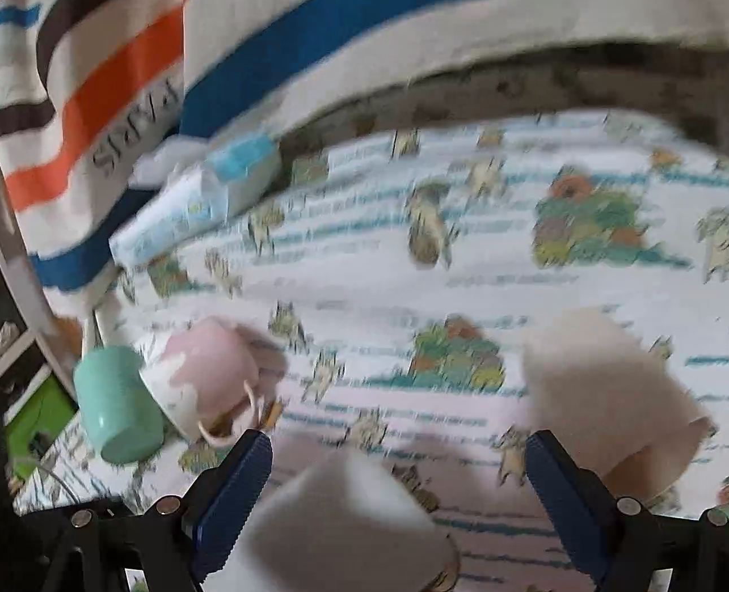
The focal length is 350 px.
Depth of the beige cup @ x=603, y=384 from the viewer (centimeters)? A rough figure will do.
13 cm from the camera.

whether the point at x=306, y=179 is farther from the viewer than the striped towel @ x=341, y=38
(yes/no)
Yes.

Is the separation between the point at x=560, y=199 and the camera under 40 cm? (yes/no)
Yes.

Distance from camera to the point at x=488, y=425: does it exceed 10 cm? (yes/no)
Yes.

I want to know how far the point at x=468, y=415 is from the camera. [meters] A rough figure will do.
0.22 m, roughly.

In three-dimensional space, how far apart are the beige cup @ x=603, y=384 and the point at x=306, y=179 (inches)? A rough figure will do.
I'd say 12 in.

